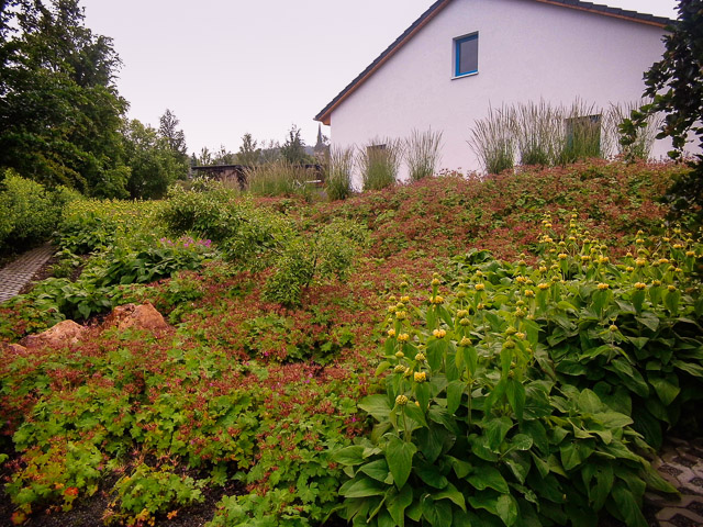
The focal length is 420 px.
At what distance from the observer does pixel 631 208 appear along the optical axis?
16.5ft

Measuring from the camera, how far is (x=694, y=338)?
7.13 feet

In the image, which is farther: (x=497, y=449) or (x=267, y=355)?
(x=267, y=355)

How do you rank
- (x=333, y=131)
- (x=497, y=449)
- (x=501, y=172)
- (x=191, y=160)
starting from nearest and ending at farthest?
(x=497, y=449) < (x=501, y=172) < (x=333, y=131) < (x=191, y=160)

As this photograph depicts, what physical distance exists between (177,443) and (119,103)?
19283 mm

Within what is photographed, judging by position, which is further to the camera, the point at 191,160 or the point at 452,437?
the point at 191,160

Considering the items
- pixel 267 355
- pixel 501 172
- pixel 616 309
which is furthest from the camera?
pixel 501 172

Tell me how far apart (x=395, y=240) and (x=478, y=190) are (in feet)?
5.82

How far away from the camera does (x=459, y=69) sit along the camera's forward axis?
1186 cm

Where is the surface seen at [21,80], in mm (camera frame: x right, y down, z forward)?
(-5628, -3118, 7113)

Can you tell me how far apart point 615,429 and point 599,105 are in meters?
9.58

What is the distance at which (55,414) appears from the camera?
7.14ft

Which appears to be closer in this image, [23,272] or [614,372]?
[614,372]

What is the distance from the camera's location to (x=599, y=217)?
502 cm

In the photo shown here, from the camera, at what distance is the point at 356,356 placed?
2639mm

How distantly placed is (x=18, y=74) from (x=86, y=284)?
5236 millimetres

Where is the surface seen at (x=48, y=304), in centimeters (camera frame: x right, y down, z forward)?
(-280, 38, 386)

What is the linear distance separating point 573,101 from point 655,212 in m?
6.04

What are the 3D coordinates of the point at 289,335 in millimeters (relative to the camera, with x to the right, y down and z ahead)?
(-452, 524, 3041)

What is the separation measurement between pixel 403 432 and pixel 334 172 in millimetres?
8142

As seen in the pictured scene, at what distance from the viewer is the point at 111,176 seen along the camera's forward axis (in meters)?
15.8

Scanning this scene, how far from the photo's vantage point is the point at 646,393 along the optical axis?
200 cm

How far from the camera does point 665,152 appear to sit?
27.5 ft
